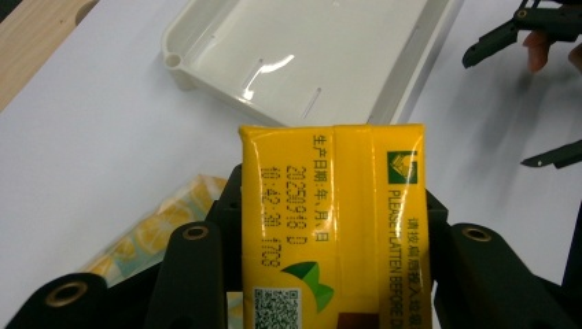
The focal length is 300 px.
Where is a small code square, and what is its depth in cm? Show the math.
Location: (277, 302)
Edge pixels: (254, 308), (299, 308)
Span in the image = 299 - 254 = 45 px
Real span ~ 1.0 cm
Depth = focal length * real span / span in the image = 300 * 1.0 / 45 = 6.7 cm
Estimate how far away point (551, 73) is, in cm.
30.0
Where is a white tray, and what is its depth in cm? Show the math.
Location: (312, 62)
Edge pixels: (165, 63), (431, 63)
Span in the image = 431 - 165 = 266 px
Real span ~ 25.3 cm
Depth = focal length * real span / span in the image = 300 * 25.3 / 266 = 28.5 cm
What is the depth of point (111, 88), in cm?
27.5
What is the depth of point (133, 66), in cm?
28.3
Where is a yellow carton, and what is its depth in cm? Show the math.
Location: (336, 225)
Edge pixels: (243, 228), (427, 226)
Span in the image = sqrt((427 - 243)**2 + (228 - 226)**2) = 184 px
Real span ~ 4.3 cm
Depth = focal length * real span / span in the image = 300 * 4.3 / 184 = 7.0 cm
